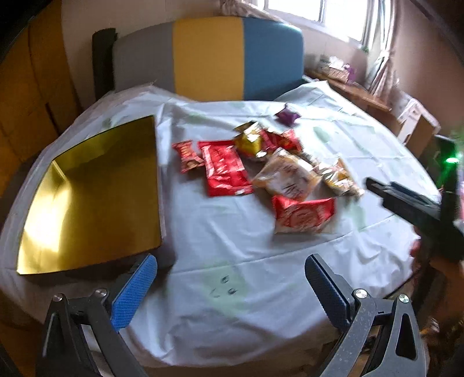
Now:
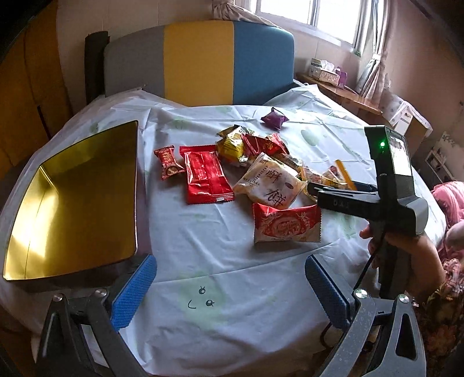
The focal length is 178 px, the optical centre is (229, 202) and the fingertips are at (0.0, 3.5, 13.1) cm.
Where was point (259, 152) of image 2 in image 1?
[276, 148]
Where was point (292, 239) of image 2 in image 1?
[309, 231]
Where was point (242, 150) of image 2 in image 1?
[260, 145]
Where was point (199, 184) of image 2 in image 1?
[219, 178]
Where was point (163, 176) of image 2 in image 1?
[182, 169]
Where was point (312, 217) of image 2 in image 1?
[327, 210]
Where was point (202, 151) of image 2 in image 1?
[220, 146]
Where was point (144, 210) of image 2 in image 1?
[166, 203]
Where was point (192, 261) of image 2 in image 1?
[214, 251]
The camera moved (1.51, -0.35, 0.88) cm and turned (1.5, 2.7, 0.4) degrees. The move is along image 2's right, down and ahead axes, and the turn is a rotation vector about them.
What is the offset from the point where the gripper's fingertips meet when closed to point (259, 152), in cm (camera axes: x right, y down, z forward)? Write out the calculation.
Match in image 1: (276, 148)
Lens distortion: small
With the camera's turn undone = (276, 148) rotated by (-1.5, -2.7, -0.4) degrees = (266, 153)
Disparity in x = 266 - 259 = 7 px, too small to triangulate
Depth ≈ 26.6 cm
Right of the camera ≈ 4.6 cm
Down from the camera ≈ -7.7 cm
Offset = (right, down, depth) - fingertips = (4.6, -7.7, 26.6) - (0.0, 3.5, 13.1) = (4.6, -11.2, 13.5) cm
Between the fingers? no
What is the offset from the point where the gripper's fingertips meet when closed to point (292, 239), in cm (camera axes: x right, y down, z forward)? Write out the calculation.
Match in image 1: (309, 231)
Lens distortion: small
With the camera's turn undone = (309, 231) rotated by (-1.5, -2.7, -0.4) degrees = (300, 235)
Disparity in x = 300 - 292 = 8 px, too small to triangulate
Depth ≈ 20.4 cm
Right of the camera ≈ 7.6 cm
Down from the camera ≈ 4.5 cm
Offset = (right, down, depth) - fingertips = (7.6, 4.5, 20.4) - (0.0, 3.5, 13.1) = (7.6, 1.0, 7.3) cm
Between the fingers? no
